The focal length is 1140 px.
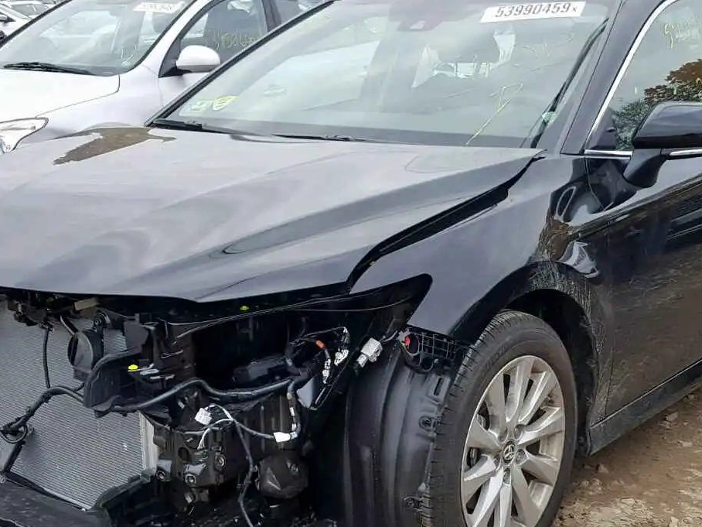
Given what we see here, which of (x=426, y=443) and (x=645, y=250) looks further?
(x=645, y=250)

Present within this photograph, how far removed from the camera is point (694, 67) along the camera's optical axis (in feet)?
13.2

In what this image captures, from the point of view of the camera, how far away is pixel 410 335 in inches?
115

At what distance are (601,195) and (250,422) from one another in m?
1.32

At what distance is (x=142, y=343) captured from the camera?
9.13ft

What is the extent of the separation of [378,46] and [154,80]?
3359 mm

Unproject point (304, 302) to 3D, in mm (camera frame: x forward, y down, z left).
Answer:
(2774, 96, 112)

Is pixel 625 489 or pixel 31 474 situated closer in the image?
pixel 31 474

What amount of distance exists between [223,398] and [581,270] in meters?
1.16

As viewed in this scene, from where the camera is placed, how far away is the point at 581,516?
12.1 feet

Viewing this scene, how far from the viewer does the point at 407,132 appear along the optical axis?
367cm

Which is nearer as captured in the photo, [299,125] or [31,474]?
[31,474]

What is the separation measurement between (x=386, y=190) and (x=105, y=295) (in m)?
0.82

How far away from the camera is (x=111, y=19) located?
7847 millimetres

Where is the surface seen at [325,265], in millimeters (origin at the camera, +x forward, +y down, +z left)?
(2754, 4, 62)

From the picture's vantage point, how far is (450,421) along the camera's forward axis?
9.57 feet

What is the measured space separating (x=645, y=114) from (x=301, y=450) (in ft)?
5.44

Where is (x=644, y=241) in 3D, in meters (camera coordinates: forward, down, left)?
(3.57, -0.07, -0.92)

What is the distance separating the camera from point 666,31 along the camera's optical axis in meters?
3.93

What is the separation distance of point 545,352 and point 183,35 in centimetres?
491

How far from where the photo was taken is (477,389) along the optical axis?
2.98 metres
